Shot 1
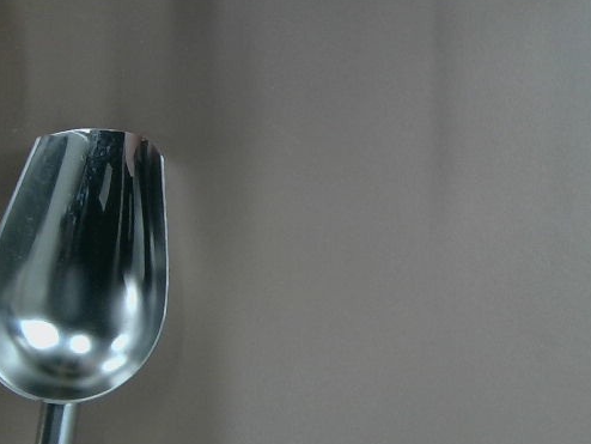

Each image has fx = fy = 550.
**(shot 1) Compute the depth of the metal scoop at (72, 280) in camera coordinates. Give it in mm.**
299

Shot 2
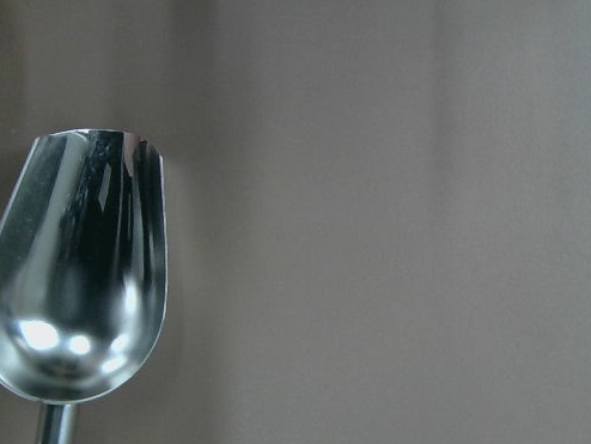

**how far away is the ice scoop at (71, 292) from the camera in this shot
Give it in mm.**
298

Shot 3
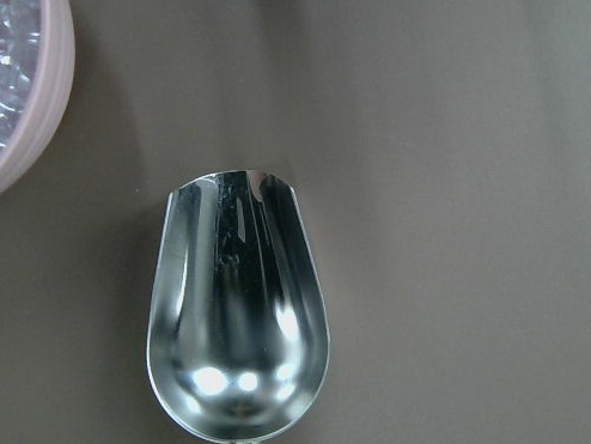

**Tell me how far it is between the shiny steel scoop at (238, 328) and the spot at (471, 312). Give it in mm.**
140

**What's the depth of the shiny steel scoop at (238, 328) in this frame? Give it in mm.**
302

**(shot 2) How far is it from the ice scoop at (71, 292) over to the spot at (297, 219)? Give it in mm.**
129

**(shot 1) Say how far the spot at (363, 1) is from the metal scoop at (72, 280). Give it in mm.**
227

